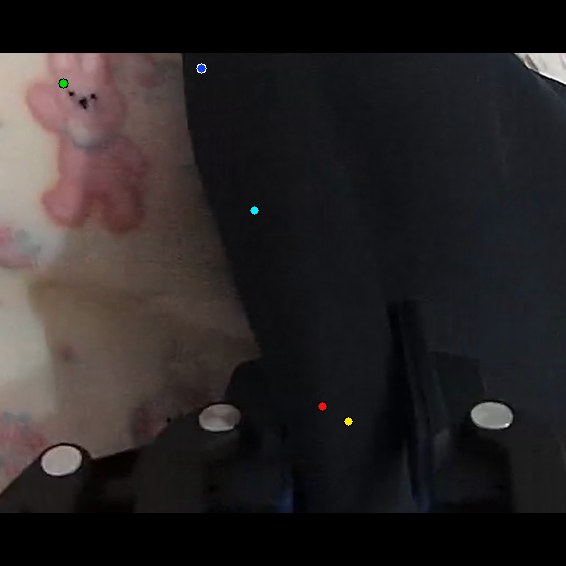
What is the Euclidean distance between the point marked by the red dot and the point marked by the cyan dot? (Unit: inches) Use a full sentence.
In the real scene, the point marked by the red dot and the point marked by the cyan dot are separated by 1.8 inches, point to point.
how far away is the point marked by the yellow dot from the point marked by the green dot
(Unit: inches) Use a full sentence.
The distance separating the point marked by the green dot and the point marked by the yellow dot is roughly 4.2 inches.
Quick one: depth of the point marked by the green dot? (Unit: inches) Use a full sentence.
Measured from the camera, the point marked by the green dot is 4.8 inches away.
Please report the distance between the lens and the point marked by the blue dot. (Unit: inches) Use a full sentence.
Along the camera's viewing axis, the point marked by the blue dot is 4.9 inches out.
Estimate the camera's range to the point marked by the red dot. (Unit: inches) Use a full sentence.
The camera is separated from the point marked by the red dot by 4.2 inches.
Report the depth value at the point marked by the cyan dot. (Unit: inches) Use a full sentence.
The point marked by the cyan dot appears at a camera distance of 4.6 inches.
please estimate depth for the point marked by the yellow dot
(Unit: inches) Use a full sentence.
The depth of the point marked by the yellow dot is 4.3 inches.
